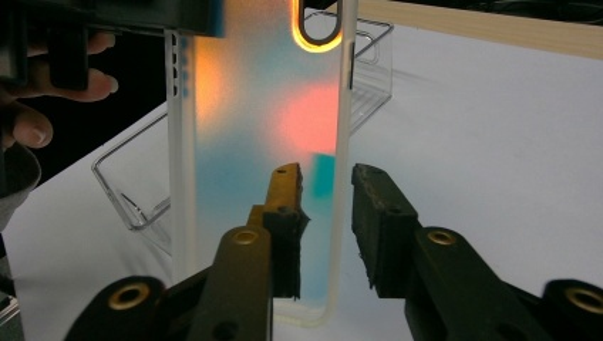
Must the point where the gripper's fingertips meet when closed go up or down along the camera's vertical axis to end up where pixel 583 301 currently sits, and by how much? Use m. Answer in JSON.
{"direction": "down", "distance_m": 0.018}

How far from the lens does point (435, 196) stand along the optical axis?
0.229 meters

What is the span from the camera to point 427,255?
0.064 meters

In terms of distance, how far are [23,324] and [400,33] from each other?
0.476 metres

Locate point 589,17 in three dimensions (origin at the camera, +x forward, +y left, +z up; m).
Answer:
(1.251, -1.169, 0.618)

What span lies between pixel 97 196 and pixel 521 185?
384mm

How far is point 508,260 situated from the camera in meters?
0.189

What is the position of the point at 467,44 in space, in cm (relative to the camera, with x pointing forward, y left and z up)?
(34.0, -18.4, 13.9)

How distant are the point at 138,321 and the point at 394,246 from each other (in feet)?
0.181

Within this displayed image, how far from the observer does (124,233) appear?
27.8cm

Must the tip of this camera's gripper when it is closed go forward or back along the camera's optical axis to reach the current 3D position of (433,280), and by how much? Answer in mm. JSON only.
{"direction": "back", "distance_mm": 53}

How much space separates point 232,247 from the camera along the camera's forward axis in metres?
0.066

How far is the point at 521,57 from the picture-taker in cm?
30.4

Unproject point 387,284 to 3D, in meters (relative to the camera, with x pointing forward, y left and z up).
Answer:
(0.077, -0.022, -0.029)

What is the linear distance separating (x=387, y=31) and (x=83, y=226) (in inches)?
13.10

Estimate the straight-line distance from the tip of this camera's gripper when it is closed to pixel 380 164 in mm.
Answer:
161

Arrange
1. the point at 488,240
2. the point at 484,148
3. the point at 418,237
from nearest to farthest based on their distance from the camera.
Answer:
the point at 418,237 → the point at 488,240 → the point at 484,148

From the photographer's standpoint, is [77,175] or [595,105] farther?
[77,175]

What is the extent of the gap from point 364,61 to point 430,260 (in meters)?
0.288

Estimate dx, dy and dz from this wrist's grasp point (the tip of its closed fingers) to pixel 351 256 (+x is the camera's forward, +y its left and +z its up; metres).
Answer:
(0.102, -0.027, -0.054)

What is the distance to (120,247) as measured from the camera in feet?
0.883

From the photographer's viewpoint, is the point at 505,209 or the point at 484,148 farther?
the point at 484,148

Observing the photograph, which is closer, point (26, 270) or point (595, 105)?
point (595, 105)

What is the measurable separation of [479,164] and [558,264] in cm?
8.4

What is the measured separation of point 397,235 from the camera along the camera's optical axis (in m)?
0.074

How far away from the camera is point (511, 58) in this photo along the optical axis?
0.307 meters

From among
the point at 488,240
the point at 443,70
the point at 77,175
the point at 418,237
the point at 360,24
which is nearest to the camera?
the point at 418,237
